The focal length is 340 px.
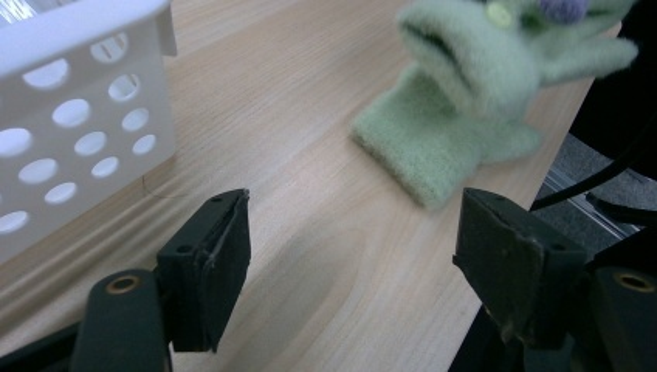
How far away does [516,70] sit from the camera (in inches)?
5.06

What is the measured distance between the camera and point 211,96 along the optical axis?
0.167m

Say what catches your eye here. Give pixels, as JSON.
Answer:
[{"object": "puppet", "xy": [457, 101]}]

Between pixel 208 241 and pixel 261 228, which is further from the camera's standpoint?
pixel 261 228

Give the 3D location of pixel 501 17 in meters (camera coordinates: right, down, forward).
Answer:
(0.069, -0.067, 0.133)

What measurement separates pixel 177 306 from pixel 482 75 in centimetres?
12.8

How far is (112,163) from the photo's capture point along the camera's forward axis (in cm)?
11.8

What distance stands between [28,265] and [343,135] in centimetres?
13.8

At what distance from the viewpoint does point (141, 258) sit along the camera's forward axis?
0.412 ft

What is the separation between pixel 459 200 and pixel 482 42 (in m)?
0.079

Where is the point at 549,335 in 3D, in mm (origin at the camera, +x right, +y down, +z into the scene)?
(40, 27, 60)

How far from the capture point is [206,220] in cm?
8.0

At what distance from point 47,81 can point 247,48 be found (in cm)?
12.3

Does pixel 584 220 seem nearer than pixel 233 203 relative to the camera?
No

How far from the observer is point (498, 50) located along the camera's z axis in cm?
12.9

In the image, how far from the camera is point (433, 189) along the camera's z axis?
0.157 meters

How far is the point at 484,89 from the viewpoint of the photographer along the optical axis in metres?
0.130

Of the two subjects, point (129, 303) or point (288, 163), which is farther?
point (288, 163)
